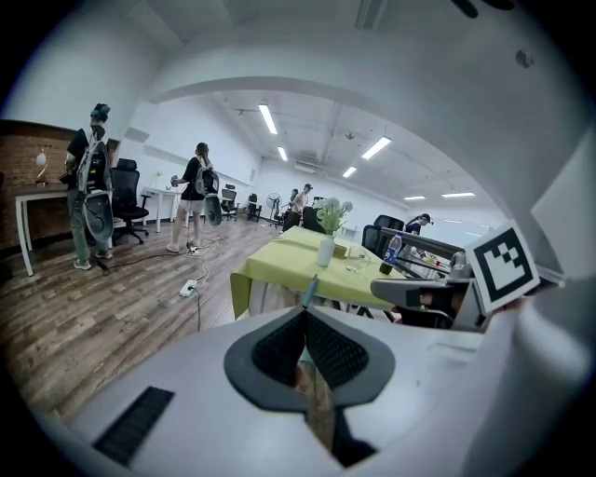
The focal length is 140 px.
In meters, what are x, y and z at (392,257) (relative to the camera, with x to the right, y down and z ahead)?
(0.496, 0.110, 0.689)

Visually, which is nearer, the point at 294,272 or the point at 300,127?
the point at 294,272

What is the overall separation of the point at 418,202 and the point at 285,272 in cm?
837.1

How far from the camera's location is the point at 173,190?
2495mm

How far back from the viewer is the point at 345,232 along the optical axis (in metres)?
6.501

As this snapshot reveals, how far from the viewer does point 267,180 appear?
6.821 m

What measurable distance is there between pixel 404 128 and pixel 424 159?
380.8 cm

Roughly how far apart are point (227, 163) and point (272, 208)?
118.97 inches

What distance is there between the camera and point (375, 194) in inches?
251.07

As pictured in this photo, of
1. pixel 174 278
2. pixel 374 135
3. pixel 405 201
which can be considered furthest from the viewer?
pixel 405 201

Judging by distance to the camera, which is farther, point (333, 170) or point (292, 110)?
point (333, 170)

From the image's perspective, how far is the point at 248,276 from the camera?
0.445m

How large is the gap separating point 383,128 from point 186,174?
466.8 cm

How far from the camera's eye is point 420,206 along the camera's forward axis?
231.77 inches

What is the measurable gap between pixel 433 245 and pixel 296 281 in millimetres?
872

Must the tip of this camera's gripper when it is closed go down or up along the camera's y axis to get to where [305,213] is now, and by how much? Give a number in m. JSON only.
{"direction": "up", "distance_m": 0.375}

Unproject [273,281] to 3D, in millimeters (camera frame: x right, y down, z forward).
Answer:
(-93, 147, 451)

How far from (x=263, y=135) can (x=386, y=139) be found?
4.644m

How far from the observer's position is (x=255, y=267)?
451mm

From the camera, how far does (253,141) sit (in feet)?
16.715

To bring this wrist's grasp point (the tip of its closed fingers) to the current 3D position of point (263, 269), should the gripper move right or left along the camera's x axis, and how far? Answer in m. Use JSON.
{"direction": "left", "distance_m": 0.135}

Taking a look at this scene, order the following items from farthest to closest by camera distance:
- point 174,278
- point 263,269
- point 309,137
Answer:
point 309,137 → point 174,278 → point 263,269

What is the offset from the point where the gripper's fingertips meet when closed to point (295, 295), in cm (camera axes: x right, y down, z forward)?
(-8.0, 66.8, 156.1)

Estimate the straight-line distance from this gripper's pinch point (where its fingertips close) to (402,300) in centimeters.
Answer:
11.7

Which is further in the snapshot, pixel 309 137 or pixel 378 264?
pixel 309 137

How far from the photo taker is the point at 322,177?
6627 millimetres

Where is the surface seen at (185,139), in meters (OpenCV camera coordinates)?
(-2.725, -2.321, 2.363)
